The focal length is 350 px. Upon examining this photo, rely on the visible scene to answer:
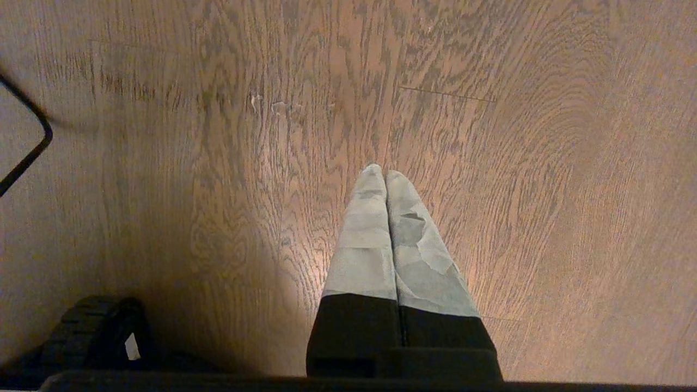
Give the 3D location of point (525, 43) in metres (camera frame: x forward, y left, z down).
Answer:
(0.450, -0.228, -0.201)

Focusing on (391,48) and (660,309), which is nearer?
(391,48)

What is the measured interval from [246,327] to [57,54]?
1.566 feet

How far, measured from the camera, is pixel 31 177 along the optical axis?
1.637 feet

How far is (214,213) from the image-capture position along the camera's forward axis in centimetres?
52.2

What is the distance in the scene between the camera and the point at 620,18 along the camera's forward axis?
1.448 feet

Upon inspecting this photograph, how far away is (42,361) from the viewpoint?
0.423 metres

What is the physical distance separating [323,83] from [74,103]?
0.339 metres

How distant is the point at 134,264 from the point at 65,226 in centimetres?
11.3

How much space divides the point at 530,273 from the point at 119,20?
693 millimetres

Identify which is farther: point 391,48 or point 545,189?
point 545,189

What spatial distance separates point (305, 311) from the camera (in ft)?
1.906

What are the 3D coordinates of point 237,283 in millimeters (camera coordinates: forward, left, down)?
(562, 183, 139)

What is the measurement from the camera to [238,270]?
1.818 ft

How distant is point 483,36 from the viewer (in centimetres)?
44.6

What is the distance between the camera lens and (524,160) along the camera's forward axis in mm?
503

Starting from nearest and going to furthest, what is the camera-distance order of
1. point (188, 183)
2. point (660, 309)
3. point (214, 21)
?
point (214, 21), point (188, 183), point (660, 309)

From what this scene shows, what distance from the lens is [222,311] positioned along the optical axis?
57.8 cm

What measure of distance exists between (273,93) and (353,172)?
15.4cm

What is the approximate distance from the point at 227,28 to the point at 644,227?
2.224 ft

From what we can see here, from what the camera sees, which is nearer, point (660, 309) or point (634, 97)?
point (634, 97)

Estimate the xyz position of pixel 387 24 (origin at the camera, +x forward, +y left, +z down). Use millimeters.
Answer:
(439, -47, -220)

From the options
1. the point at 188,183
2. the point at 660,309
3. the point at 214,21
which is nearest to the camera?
the point at 214,21
